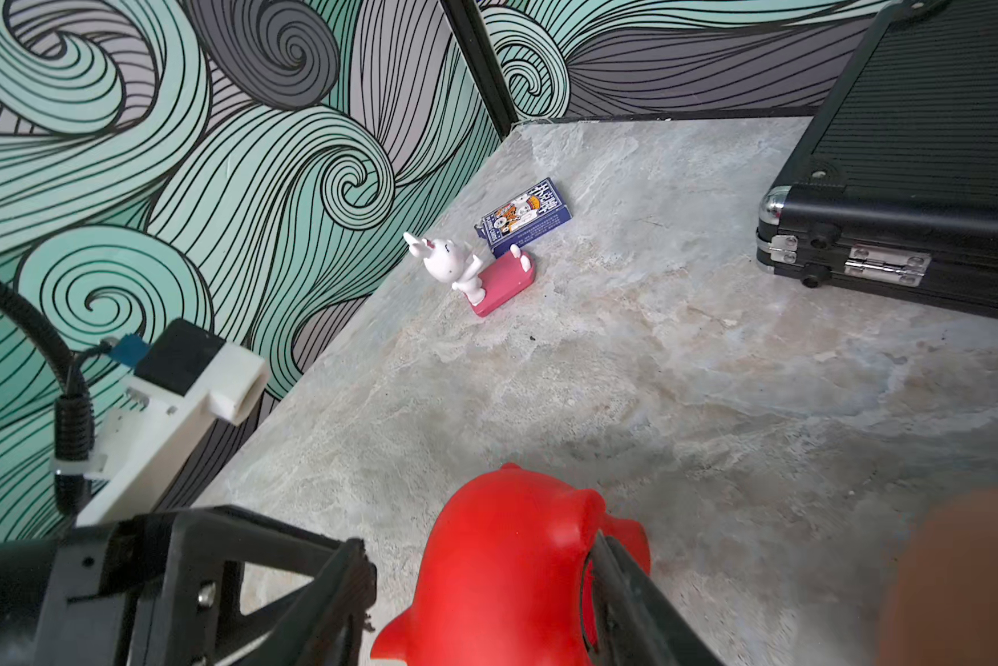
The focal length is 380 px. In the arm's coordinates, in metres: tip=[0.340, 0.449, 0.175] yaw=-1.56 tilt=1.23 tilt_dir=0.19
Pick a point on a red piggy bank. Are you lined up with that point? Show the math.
Red piggy bank: at (505, 582)
Spot straight below the gripper: (556, 606)
Error right in the image ≈ -0.018 m
Error up in the image ≈ 0.007 m
Image right, in the arm's axes = (cos(yaw), sin(yaw)) = (cos(-1.56), sin(-1.56)) = (0.011, -1.000)
Image up, in the arm's axes = (-sin(yaw), cos(yaw)) = (1.000, 0.011)
Move = error right · image right + error up · image up = -0.018 · (0.011, -1.000) + 0.007 · (1.000, 0.011) = (0.007, 0.018) m
Target = tip + move = (0.340, 0.449) + (0.007, 0.018) = (0.347, 0.467) m
Length of the move = √(0.007² + 0.018²) = 0.019 m
Lined up (within 0.02 m)? 0.019 < 0.02, so yes
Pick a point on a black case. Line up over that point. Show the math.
Black case: at (891, 177)
Spot straight below the gripper: (556, 606)
Error right in the image ≈ 0.206 m
Error up in the image ≈ 0.177 m
Image right, in the arm's axes = (cos(yaw), sin(yaw)) = (cos(-1.56), sin(-1.56)) = (0.011, -1.000)
Image up, in the arm's axes = (-sin(yaw), cos(yaw)) = (1.000, 0.011)
Move = error right · image right + error up · image up = 0.206 · (0.011, -1.000) + 0.177 · (1.000, 0.011) = (0.179, -0.204) m
Target = tip + move = (0.340, 0.449) + (0.179, -0.204) = (0.519, 0.245) m
Length of the move = √(0.179² + (-0.204)²) = 0.271 m
Lined up before moving (within 0.02 m)? 0.271 ≥ 0.02, so no
